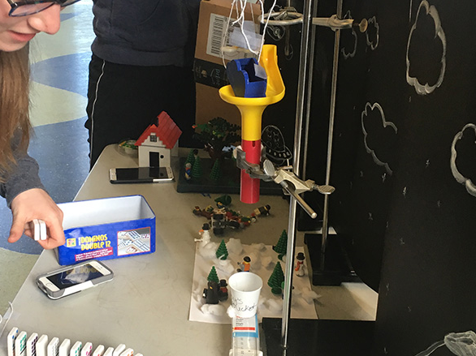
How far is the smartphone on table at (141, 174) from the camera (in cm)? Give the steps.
Edge pixels: (109, 176), (172, 174)
Actual size ≈ 15.0 cm
Size in the image = sqrt((172 - 109)^2 + (176 - 174)^2) = 63 px
Focal length ≈ 660 px
Distance = focal length * actual size / size in the image = 660 * 15.0 / 63 = 157.1 cm
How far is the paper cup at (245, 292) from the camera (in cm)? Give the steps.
Edge pixels: (245, 271), (245, 318)
Actual size ≈ 7.3 cm
Size in the image = 318 - 271 = 47 px
Distance = focal length * actual size / size in the image = 660 * 7.3 / 47 = 102.5 cm
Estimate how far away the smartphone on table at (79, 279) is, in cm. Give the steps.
Edge pixels: (41, 290), (107, 267)
Actual size ≈ 12.3 cm
Size in the image = sqrt((107 - 41)^2 + (290 - 267)^2) = 70 px
Distance = focal length * actual size / size in the image = 660 * 12.3 / 70 = 116.0 cm
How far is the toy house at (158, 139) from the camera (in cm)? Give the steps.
Edge pixels: (161, 112), (161, 166)
Actual size ≈ 13.3 cm
Size in the image = 166 - 112 = 54 px
Distance = focal length * actual size / size in the image = 660 * 13.3 / 54 = 162.6 cm
